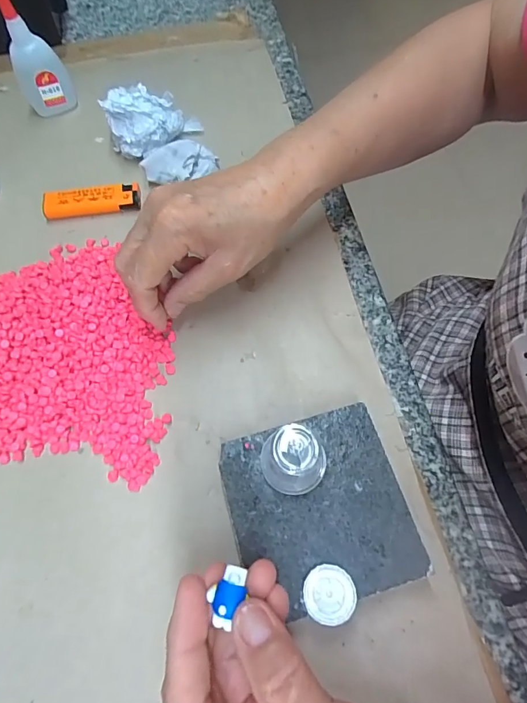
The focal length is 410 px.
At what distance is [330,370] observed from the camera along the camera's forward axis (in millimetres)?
291

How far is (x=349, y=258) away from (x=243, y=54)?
29.5 cm

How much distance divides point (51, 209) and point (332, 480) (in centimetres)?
31.3

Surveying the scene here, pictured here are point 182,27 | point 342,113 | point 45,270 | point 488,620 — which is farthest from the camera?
point 182,27

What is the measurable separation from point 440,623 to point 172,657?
15.3 centimetres

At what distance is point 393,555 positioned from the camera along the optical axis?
8.87 inches

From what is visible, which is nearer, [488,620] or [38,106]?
[488,620]

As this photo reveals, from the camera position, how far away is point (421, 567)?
0.223m

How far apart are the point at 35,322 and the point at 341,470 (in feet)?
0.747

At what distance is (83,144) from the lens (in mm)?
396

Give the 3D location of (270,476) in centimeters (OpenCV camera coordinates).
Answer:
(0.4, 7.3, 24.3)

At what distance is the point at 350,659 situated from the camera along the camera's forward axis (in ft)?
0.721

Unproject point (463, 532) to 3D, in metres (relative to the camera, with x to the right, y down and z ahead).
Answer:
(0.121, 0.109, 0.253)

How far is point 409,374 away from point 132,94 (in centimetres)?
33.8

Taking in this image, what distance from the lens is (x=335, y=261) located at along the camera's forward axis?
0.330 metres

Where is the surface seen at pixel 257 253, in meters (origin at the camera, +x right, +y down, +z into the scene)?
(-0.004, -0.061, 0.253)

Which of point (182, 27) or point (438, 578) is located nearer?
point (438, 578)

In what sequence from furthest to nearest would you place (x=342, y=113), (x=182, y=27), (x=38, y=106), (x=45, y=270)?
1. (x=182, y=27)
2. (x=38, y=106)
3. (x=45, y=270)
4. (x=342, y=113)

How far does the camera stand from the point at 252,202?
9.27 inches

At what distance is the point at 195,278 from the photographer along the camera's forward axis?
259 millimetres

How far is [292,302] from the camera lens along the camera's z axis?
31.3cm

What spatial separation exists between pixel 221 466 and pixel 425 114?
0.908 feet

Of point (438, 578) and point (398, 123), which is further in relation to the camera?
point (398, 123)
